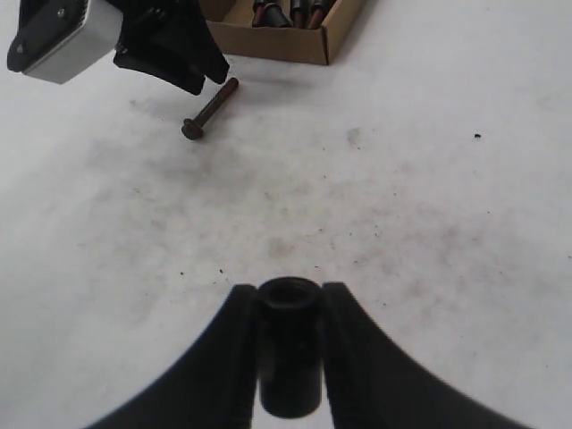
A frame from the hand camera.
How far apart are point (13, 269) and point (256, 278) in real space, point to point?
20.3 centimetres.
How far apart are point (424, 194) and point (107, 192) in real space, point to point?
25.5 centimetres.
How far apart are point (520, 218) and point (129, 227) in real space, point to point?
27.7 centimetres.
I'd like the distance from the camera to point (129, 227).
34.5 centimetres.
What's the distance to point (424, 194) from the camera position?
29.9 centimetres.
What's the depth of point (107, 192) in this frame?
37.1 centimetres.
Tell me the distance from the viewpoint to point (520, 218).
27.4 centimetres.
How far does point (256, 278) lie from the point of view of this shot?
29.4 centimetres.
